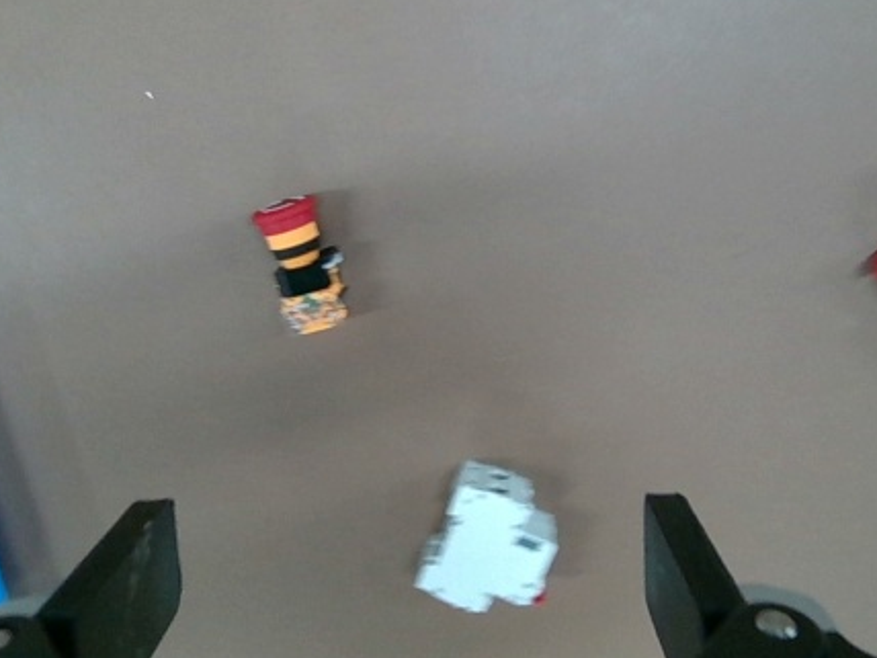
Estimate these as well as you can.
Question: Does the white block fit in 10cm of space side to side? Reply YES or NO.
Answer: YES

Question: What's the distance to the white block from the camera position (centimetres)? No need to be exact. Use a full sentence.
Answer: The white block appears at a camera distance of 47cm.

